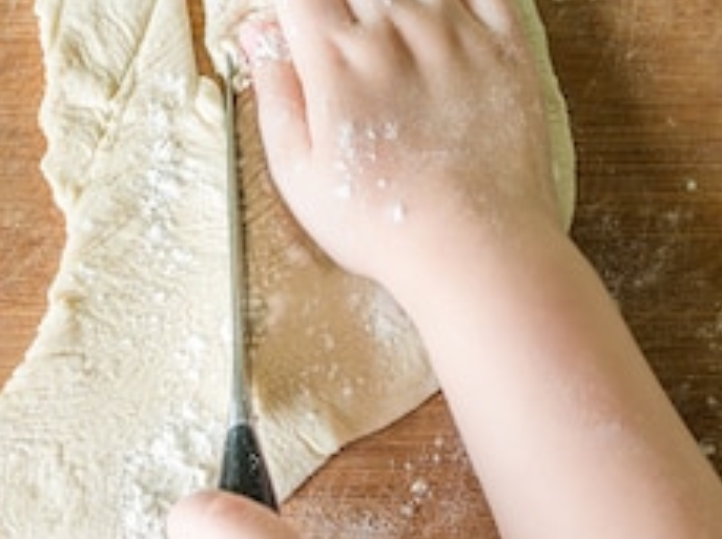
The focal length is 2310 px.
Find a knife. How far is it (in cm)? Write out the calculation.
Position in the image: (238, 408)
Endpoints: (228, 52), (250, 499)
Size in the image = √((250 − 228)² + (499 − 52)²) = 448 px
Actual size ≈ 12.4 cm
Depth = focal length × actual size ÷ size in the image = 2310 × 12.4 ÷ 448 = 63.9 cm
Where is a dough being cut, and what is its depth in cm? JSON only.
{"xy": [162, 263], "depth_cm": 71.1}
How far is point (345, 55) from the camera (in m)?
0.702
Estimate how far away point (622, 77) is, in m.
0.721
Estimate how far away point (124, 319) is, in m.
0.709
